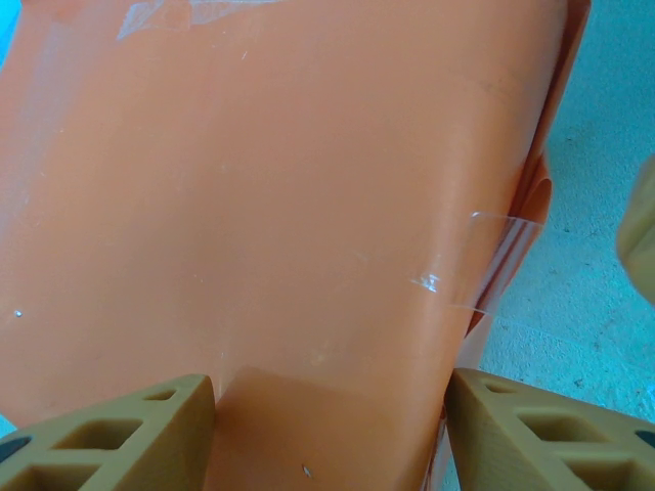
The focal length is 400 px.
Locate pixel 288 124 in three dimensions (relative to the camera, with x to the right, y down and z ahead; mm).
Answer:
(-9, -29, 96)

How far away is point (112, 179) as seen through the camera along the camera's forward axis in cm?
11.9

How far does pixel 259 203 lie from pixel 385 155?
0.03 m

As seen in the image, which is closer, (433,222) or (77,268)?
(433,222)

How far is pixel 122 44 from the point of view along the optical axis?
12.9cm

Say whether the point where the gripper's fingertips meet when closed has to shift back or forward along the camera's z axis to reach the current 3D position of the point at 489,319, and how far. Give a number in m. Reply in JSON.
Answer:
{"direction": "forward", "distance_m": 0.046}

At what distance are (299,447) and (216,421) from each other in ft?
0.07

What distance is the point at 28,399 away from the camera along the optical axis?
0.12 meters

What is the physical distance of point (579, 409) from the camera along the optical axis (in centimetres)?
7.0

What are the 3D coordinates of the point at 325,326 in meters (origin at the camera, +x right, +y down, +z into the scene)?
(0.001, 0.017, 0.083)

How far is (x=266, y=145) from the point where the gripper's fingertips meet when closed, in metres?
0.06

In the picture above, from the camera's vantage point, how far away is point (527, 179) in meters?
0.09

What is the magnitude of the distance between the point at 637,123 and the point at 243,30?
0.13 meters

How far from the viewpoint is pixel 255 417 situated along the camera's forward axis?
87mm

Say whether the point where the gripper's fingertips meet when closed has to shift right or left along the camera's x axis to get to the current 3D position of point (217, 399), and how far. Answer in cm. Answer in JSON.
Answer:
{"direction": "left", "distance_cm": 2.5}

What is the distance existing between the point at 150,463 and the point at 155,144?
85 millimetres

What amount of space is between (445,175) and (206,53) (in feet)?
0.26

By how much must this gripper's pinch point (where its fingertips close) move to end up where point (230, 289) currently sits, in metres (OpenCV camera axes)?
(-0.023, -0.023, 0.002)

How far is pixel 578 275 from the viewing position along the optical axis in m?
0.13

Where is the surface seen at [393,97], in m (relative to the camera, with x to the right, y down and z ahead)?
(0.015, -0.031, 0.085)

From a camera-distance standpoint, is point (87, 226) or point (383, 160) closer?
point (383, 160)

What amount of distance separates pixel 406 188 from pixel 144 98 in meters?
0.09

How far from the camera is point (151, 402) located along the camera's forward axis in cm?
7.7

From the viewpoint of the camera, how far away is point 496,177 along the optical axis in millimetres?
78

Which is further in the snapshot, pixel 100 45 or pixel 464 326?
pixel 100 45
